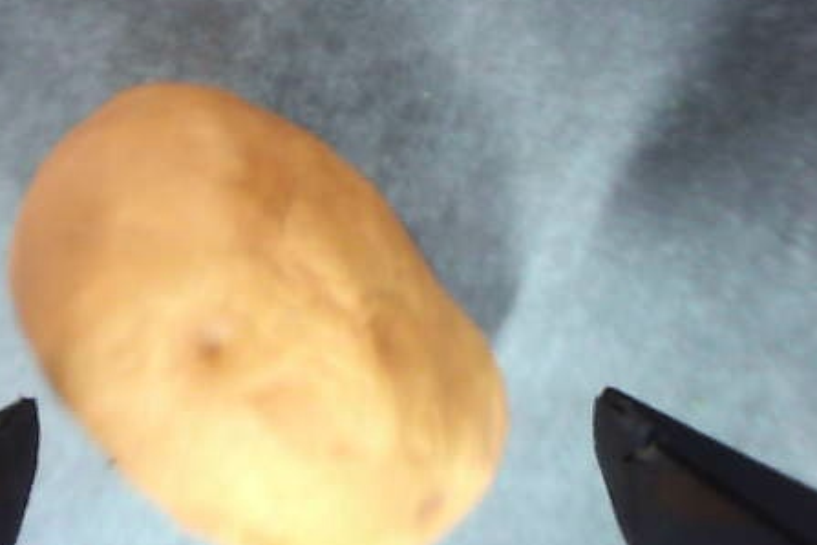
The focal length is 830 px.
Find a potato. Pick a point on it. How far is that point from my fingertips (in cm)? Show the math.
Where the fingertips would meet: at (320, 419), depth: about 13.3 cm
Potato: at (253, 331), depth: about 11.3 cm
Ahead = object depth - fingertip depth = 11.3 - 13.3 = -2.0 cm
Right of the fingertips: about -0.9 cm
Down from the fingertips: about -1.6 cm
Total distance = sqrt(ahead^2 + right^2 + down^2) = sqrt((-2.0)^2 + (-0.9)^2 + (-1.6)^2) = 2.7 cm
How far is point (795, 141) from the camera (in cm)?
16.2
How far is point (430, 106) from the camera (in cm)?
15.9
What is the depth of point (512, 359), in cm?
17.8
